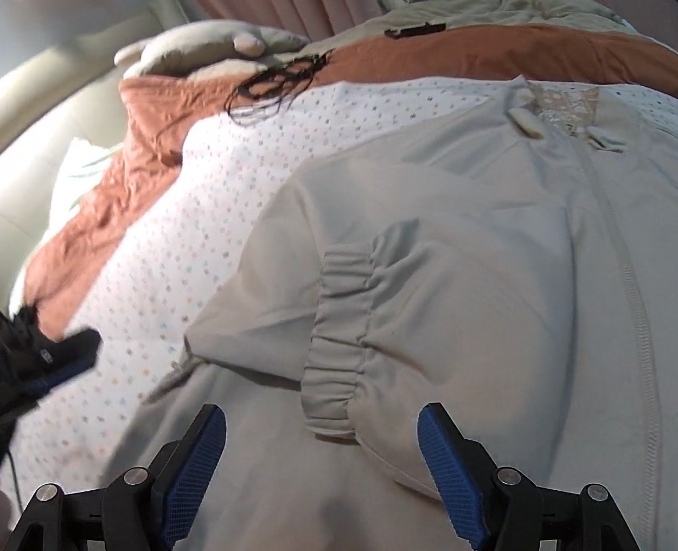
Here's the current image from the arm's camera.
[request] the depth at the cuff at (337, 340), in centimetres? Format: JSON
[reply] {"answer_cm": 17.8}
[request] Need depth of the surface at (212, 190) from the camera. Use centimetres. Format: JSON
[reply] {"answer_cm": 47.9}
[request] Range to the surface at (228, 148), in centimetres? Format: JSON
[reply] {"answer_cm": 56.4}
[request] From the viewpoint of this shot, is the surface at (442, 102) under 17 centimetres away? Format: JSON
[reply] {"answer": false}
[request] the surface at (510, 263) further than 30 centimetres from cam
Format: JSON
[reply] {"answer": false}
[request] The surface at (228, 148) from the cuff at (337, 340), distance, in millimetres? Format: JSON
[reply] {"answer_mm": 512}
